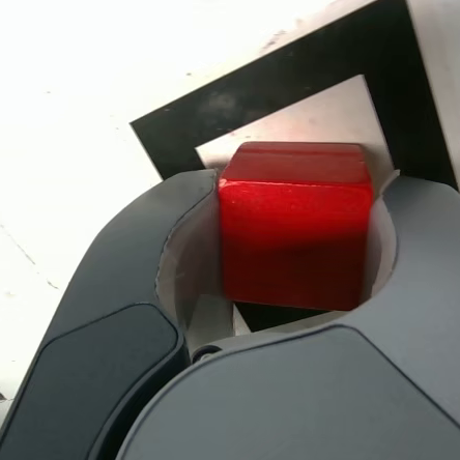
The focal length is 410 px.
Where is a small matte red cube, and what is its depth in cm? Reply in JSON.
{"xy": [295, 200], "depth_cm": 10.7}
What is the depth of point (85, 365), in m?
0.066
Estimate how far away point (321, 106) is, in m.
0.135
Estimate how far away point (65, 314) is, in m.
0.075
